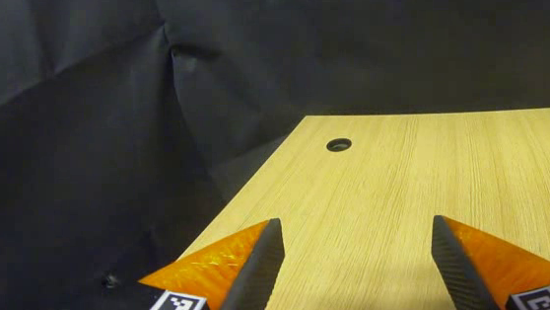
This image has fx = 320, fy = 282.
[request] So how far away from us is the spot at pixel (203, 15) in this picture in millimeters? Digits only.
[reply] 566
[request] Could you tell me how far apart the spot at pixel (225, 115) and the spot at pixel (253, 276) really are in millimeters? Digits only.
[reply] 636
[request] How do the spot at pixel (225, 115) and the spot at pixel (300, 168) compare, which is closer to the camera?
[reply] spot at pixel (300, 168)
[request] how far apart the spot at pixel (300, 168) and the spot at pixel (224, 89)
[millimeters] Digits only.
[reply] 266
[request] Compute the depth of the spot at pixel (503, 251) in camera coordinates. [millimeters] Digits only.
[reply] 96
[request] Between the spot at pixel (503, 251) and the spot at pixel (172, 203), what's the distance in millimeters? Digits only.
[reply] 681
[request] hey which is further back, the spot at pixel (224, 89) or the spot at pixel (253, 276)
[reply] spot at pixel (224, 89)
